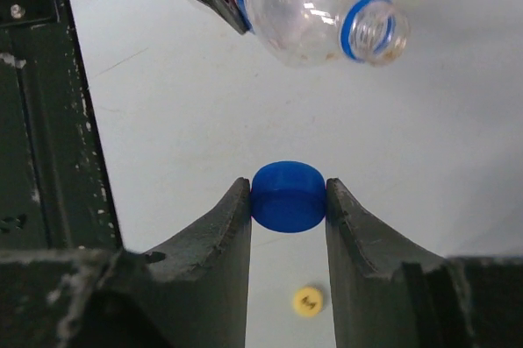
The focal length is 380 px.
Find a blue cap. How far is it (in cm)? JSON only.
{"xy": [289, 187], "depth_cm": 12.9}
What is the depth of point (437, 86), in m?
0.524
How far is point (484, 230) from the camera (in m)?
0.478
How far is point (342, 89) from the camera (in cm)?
49.0
